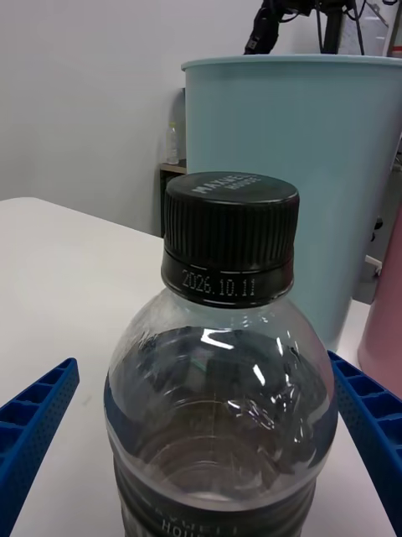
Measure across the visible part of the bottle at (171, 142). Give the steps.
True size ≈ 21.3 cm
Opposite edges: (170, 122), (173, 163)
Size in the image = √((173 - 170)² + (163 - 122)²) = 41 px
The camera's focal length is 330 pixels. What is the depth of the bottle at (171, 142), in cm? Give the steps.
Depth = focal length · true size / size in the image = 330 · 21.3 / 41 = 171.4 cm
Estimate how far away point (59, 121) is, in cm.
124.3
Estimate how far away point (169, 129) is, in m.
1.72
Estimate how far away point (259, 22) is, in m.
0.73
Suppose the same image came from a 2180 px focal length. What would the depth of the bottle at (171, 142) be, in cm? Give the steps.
Depth = focal length · true size / size in the image = 2180 · 21.3 / 41 = 1132.5 cm
